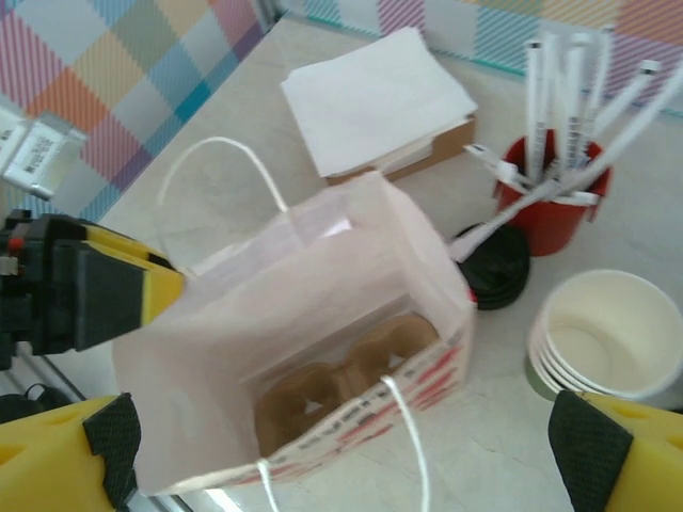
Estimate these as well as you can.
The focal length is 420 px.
end effector approach offset of the paper bag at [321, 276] (cm) = 26.4
fingertip-to-brown cup carrier distance (cm) = 38.3
the paper bag lateral side relative to the gripper = left
fingers to the green cups forward along the gripper's pointing direction (cm) = 21.0
Euclidean distance to the black lid from fingertips (cm) = 40.2
